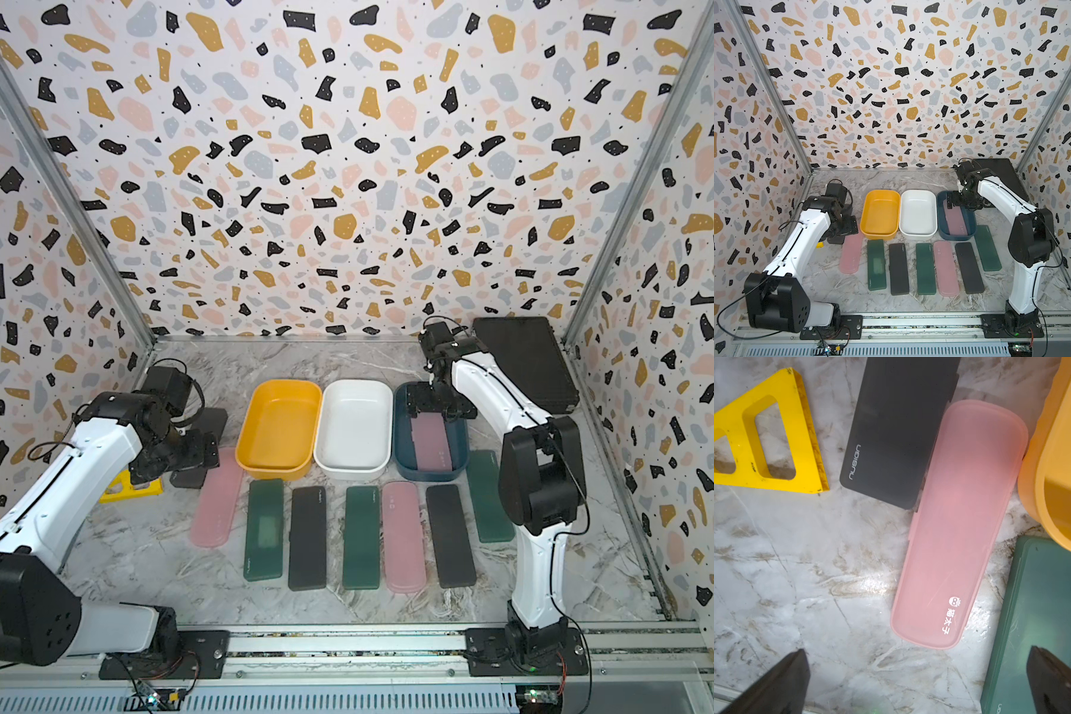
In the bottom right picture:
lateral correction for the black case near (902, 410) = left
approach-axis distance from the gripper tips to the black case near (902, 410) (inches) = 5
